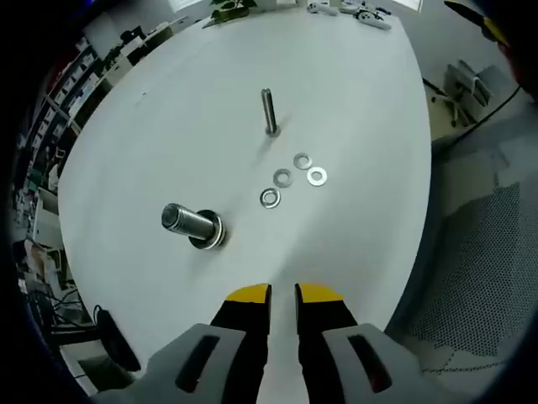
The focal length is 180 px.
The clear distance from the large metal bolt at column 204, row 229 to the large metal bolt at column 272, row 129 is 10.4 cm.
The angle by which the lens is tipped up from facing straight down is 19°.
